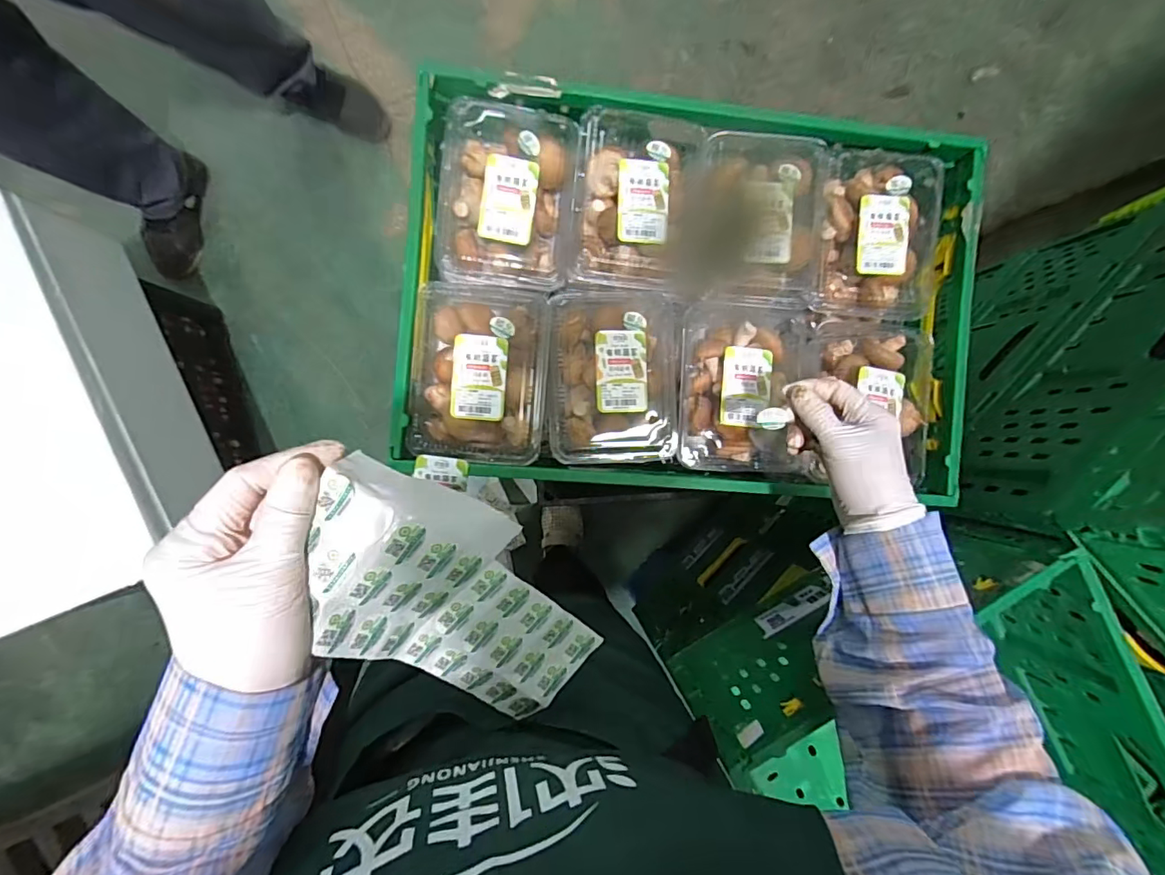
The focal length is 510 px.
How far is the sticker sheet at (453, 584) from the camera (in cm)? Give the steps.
Endpoints: (306, 548), (601, 640)
Physical span: about 17.8 cm
Span in the image = sqrt((601 - 306)^2 + (640 - 548)^2) = 309 px
Distance from the camera = focal length * physical span / span in the image = 510 * 17.8 / 309 = 29.4 cm
